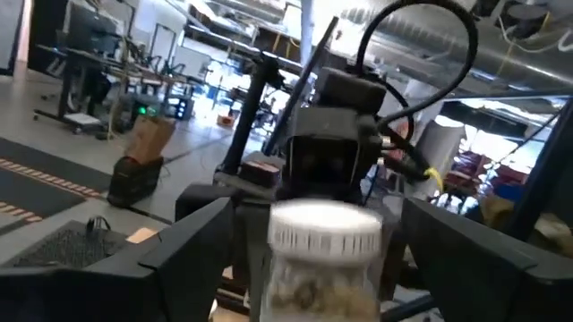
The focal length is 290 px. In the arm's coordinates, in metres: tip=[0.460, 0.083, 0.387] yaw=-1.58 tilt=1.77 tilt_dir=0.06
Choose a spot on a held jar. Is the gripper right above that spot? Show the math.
Held jar: pixel (323, 259)
Where the gripper would land: (315, 214)
Offset right in the image ≈ 0.005 m
Offset up in the image ≈ -0.016 m
Image right, in the arm's axes = (cos(yaw), sin(yaw)) = (cos(-1.58), sin(-1.58)) = (-0.009, -1.000)
Image up, in the arm's axes = (-sin(yaw), cos(yaw)) = (1.000, -0.009)
Move = offset right × image right + offset up × image up = 0.005 × (-0.009, -1.000) + (-0.016) × (1.000, -0.009) = (-0.016, -0.005) m
Target = tip + move = (0.460, 0.083) + (-0.016, -0.005) = (0.444, 0.078) m
Distance to move = √((-0.016)² + (-0.005)²) = 0.017 m
Lined up (within 0.02 m)? 0.017 < 0.02, so yes
